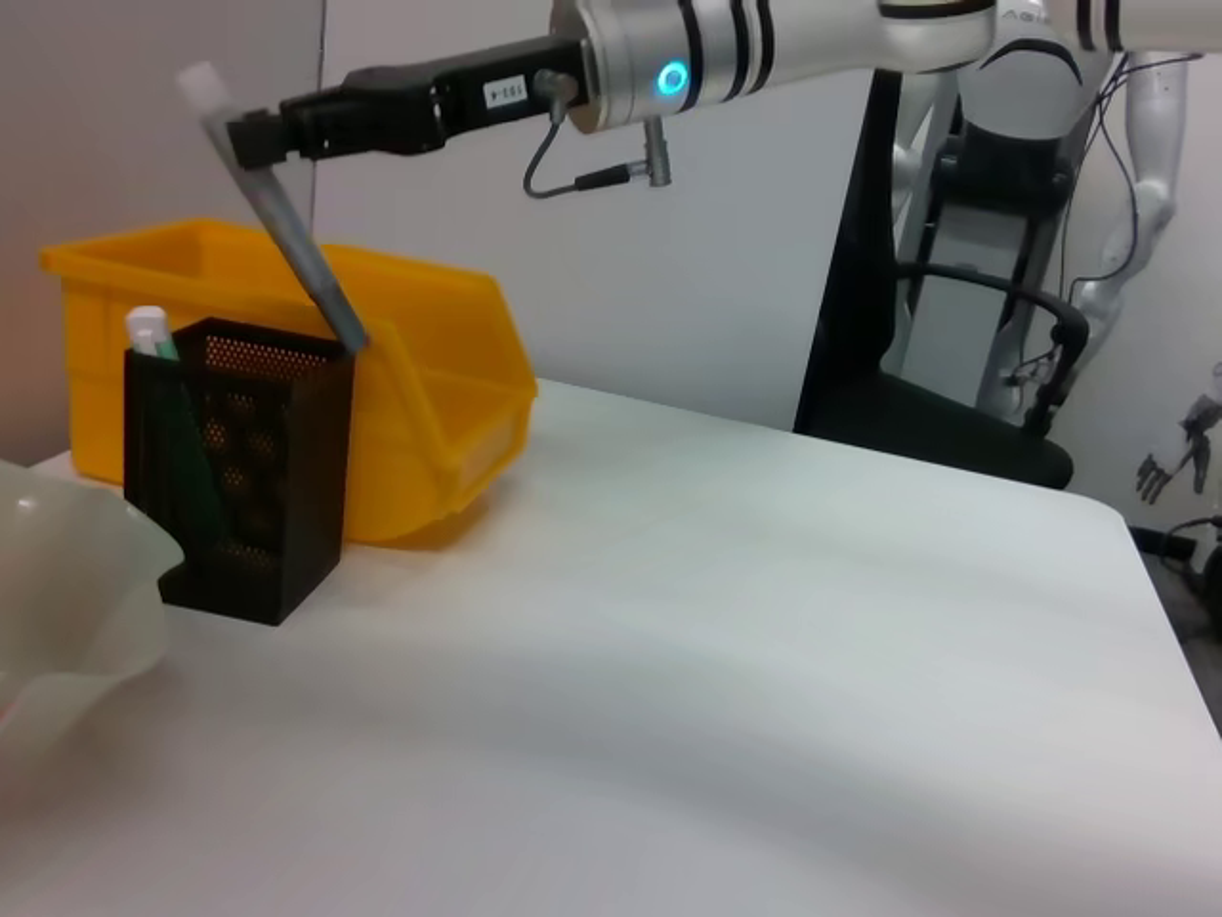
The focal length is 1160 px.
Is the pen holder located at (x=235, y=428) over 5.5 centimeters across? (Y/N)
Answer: Y
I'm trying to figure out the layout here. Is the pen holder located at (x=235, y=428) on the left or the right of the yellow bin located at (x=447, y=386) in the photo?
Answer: left
